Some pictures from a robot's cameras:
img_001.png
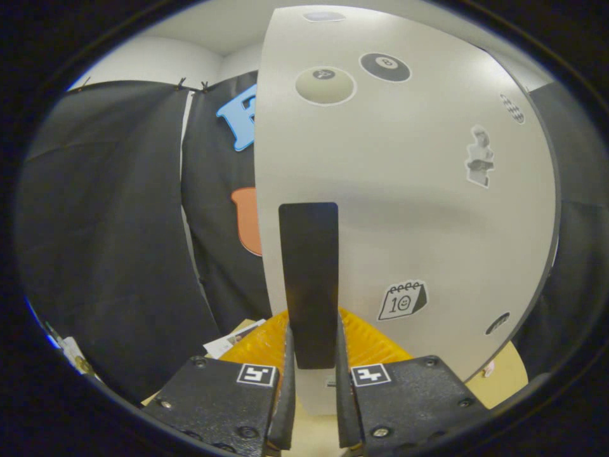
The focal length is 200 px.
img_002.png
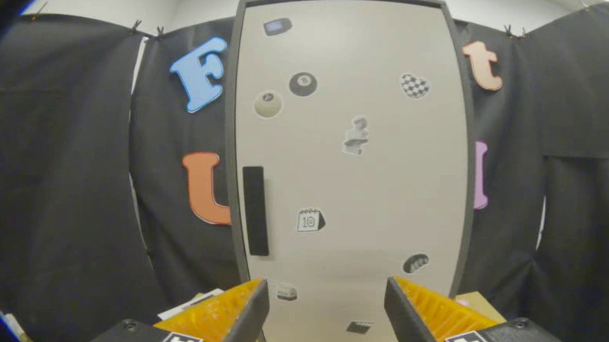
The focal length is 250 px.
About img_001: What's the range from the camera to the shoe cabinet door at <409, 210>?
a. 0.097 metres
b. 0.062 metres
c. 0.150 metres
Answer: c
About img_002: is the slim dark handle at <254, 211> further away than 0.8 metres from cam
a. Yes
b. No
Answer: b
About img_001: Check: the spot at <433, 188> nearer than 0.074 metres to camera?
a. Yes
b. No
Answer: b
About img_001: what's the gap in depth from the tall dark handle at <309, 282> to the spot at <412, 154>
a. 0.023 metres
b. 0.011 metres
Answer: a
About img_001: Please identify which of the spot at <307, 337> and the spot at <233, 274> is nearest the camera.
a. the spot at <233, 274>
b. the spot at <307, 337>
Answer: b
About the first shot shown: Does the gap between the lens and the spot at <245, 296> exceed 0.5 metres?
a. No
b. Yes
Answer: b
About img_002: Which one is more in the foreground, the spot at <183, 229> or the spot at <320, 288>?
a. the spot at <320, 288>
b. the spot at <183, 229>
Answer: a
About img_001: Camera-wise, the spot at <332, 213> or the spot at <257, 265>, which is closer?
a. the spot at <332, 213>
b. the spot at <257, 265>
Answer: a
